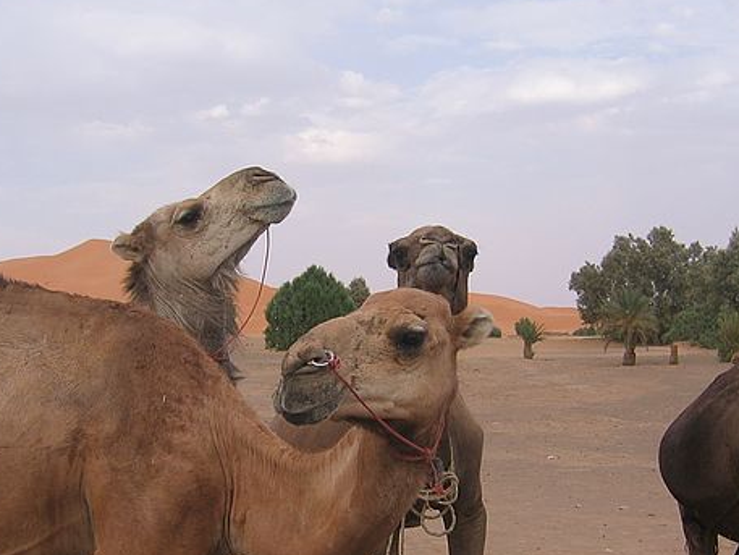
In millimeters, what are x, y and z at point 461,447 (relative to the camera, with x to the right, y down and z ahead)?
(460, 849, 6014)

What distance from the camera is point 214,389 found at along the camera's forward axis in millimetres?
4635

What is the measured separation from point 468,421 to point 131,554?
2.32m

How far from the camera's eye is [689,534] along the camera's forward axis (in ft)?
24.5

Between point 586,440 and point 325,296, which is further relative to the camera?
point 325,296

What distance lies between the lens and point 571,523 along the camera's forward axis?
13.8 m

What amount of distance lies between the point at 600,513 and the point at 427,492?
10647 mm

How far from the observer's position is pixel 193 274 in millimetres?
6085

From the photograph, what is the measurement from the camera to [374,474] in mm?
4065

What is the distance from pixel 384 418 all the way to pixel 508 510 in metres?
11.1

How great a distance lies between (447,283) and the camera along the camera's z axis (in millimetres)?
6147

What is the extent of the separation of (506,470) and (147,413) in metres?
14.5

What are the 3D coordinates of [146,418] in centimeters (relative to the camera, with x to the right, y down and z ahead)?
(-81, 52, 445)

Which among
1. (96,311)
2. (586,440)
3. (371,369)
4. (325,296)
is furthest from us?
(325,296)

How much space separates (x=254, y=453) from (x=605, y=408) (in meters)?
23.6

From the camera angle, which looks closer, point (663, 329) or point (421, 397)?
point (421, 397)

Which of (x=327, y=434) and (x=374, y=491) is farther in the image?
(x=327, y=434)

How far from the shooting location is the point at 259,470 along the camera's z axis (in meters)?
4.40

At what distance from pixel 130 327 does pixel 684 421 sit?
398 centimetres

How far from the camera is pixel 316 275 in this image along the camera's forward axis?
42.8 m

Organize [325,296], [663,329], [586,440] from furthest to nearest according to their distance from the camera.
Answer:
[663,329] > [325,296] > [586,440]

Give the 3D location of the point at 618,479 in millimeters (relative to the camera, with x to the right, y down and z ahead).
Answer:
(3560, 2890, 17104)

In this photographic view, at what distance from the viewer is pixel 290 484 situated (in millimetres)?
4325
